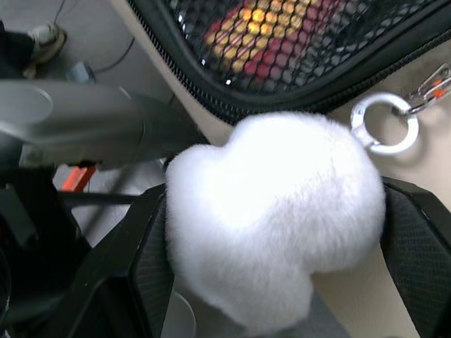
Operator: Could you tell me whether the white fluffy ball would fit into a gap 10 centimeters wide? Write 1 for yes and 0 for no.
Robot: 1
